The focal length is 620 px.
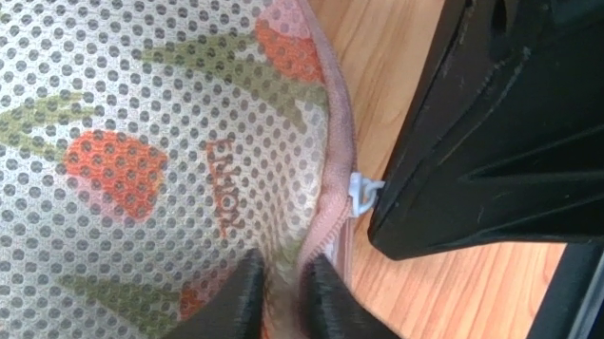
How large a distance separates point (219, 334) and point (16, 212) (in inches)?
2.30

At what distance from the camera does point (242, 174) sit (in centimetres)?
13.7

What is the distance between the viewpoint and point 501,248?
0.205m

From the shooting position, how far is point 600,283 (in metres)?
0.212

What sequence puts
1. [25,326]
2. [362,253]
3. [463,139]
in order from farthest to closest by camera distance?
1. [362,253]
2. [25,326]
3. [463,139]

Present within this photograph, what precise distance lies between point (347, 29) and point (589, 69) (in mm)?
115

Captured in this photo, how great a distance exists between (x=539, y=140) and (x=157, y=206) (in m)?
0.077

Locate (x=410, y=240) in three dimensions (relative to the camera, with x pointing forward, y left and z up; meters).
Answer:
(0.142, -0.025, -0.016)

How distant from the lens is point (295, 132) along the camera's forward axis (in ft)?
0.451

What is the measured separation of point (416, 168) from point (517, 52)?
0.142 ft

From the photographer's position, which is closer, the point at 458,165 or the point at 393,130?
the point at 458,165

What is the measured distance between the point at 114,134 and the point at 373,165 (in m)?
0.095

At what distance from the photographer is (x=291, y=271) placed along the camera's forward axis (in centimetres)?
13.8

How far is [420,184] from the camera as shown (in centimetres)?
12.3

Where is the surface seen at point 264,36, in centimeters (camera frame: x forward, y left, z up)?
(13.8, 0.8, 2.9)

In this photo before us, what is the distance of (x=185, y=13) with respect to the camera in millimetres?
135

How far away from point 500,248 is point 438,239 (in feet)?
0.241

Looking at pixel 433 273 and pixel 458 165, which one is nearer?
pixel 458 165

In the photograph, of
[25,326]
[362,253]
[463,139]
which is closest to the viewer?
[463,139]

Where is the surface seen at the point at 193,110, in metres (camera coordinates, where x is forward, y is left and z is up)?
(0.134, 0.024, 0.013)

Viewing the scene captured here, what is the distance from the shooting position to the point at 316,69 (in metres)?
0.139

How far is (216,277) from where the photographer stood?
0.455ft

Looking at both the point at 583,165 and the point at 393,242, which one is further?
the point at 393,242
